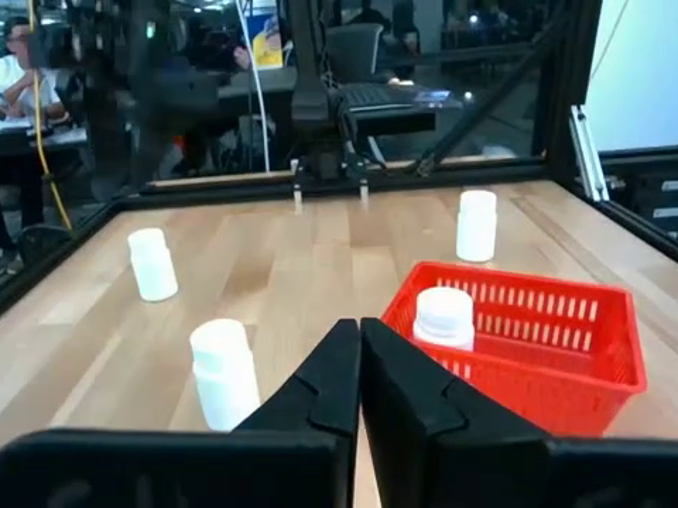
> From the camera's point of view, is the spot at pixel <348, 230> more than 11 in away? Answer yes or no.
Yes
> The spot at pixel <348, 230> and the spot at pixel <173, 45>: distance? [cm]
32.2 cm
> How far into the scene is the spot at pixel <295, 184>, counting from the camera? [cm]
75.2 cm
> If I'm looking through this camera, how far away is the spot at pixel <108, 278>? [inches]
20.7 in
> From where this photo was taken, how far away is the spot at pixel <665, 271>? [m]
0.482 m
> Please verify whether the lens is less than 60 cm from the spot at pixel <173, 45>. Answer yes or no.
Yes
